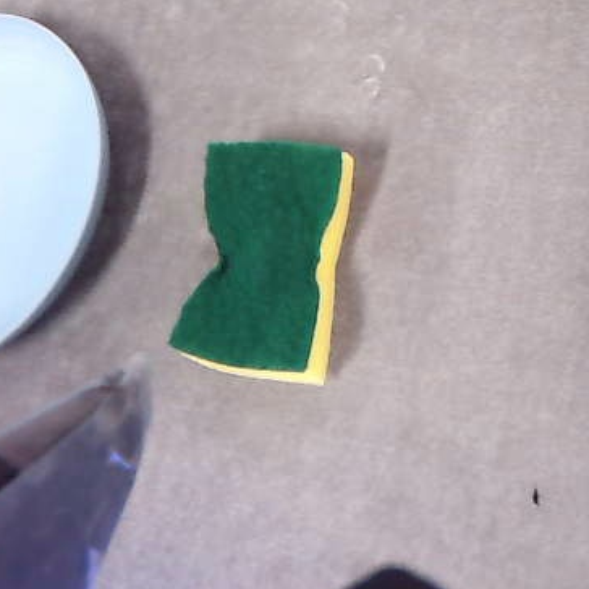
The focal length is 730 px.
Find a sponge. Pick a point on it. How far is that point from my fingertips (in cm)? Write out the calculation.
Where the fingertips would meet: at (387, 415), depth ~ 12.3 cm
Sponge: at (256, 319), depth ~ 30.8 cm
Ahead = object depth - fingertip depth = 30.8 - 12.3 = 18.5 cm
Right of the fingertips ~ -5.4 cm
Down from the fingertips ~ 0.4 cm
Straight-line distance = sqrt(ahead**2 + right**2 + down**2) = sqrt(18.5**2 + (-5.4)**2 + 0.4**2) = 19.3 cm
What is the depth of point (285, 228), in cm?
31.2
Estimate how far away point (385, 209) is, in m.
0.337
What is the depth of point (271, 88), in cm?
37.3
